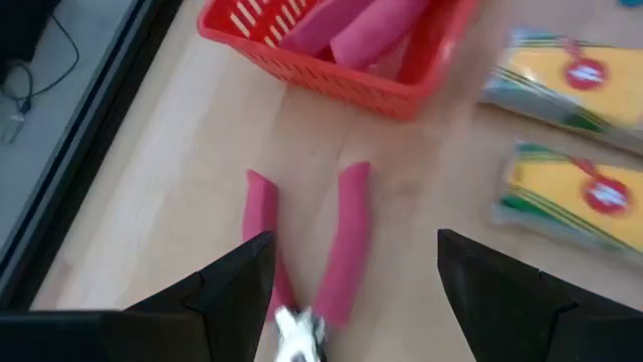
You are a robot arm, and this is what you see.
To get the yellow crayon pack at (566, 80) over to the red basket at (246, 24), would it have to go right or left in the image? Return JSON. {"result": "left"}
Determine whether the red basket at (246, 24) is down or up from the yellow crayon pack in the image. Return JSON. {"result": "up"}
